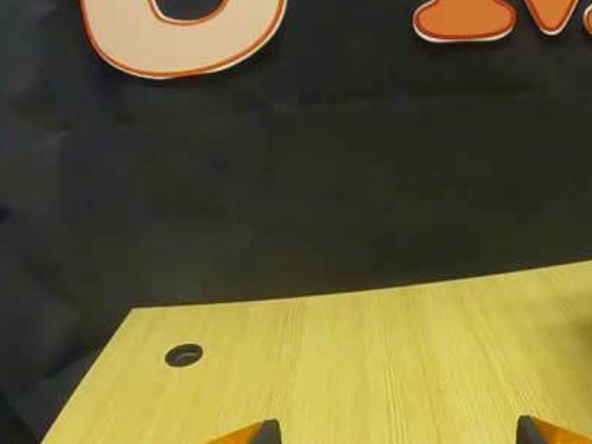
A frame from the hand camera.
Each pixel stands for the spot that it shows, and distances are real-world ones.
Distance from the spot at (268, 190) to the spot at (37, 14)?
39.9 centimetres
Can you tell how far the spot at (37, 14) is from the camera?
49.1 centimetres
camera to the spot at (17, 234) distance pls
58.8 centimetres
